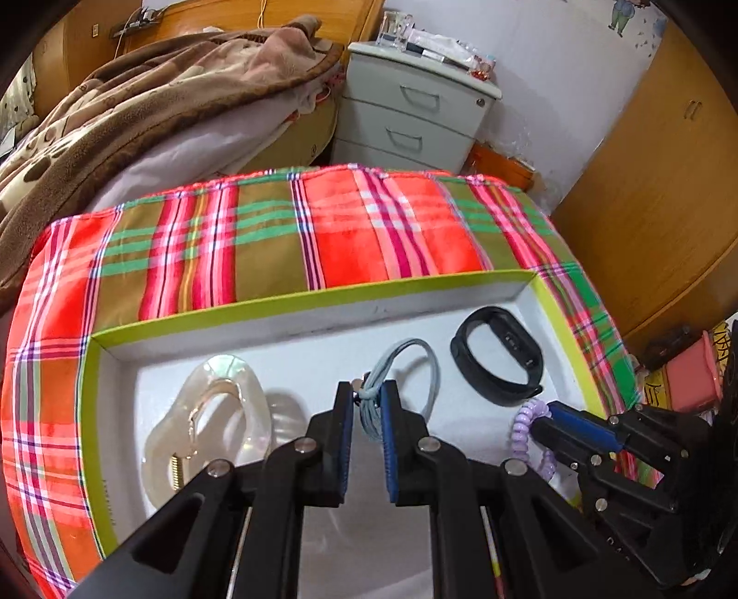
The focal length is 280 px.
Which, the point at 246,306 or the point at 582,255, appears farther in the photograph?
the point at 582,255

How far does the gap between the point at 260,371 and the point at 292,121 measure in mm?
606

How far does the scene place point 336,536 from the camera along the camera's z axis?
103mm

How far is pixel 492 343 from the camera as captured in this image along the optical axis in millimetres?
175

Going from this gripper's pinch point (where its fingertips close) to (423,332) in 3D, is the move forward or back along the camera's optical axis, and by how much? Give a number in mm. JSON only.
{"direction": "forward", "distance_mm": 36}

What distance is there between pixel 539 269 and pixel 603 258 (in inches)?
34.38

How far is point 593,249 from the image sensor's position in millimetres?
800

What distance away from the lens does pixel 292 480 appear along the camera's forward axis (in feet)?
0.20

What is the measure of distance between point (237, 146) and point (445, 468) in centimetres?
49.3

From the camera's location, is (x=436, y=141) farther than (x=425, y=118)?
Yes

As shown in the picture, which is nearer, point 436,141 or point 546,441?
point 546,441

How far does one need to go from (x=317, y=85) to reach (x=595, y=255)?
1.08 metres

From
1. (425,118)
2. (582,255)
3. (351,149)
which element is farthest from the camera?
(582,255)

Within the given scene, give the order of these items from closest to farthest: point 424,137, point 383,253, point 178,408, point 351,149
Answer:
point 178,408 → point 383,253 → point 424,137 → point 351,149

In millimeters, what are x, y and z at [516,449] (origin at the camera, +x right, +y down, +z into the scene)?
(86, 76, 133)

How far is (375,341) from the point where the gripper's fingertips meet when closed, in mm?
35

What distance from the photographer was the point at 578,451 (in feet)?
0.35

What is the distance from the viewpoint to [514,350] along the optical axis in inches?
6.61

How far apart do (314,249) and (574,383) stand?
0.20 metres

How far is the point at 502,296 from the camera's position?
189 mm

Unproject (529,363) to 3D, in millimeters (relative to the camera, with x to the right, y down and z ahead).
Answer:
(107, 30, 161)

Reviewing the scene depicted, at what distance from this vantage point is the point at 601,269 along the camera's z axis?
2.438 ft

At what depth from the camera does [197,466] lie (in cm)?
10.4

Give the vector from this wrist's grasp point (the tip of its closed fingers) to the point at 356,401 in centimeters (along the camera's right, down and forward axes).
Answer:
(-0.4, 0.4, -0.5)

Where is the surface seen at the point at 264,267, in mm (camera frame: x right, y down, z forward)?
(-60, -30, 159)

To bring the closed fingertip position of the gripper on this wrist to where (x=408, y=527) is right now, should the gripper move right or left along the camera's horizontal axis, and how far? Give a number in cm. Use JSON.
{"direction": "right", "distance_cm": 2.1}

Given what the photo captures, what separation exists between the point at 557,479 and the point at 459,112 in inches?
30.83
